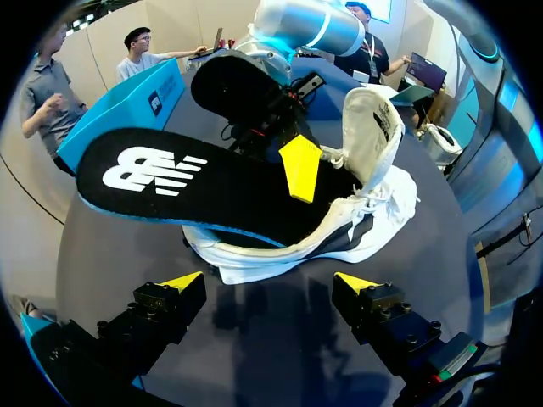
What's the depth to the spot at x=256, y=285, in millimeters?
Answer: 190 mm
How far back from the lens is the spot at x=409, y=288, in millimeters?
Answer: 171 mm
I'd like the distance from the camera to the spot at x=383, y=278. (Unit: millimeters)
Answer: 183 mm
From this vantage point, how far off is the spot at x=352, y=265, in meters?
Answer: 0.196 m
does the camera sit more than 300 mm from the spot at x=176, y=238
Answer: no
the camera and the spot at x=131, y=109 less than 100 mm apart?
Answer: no
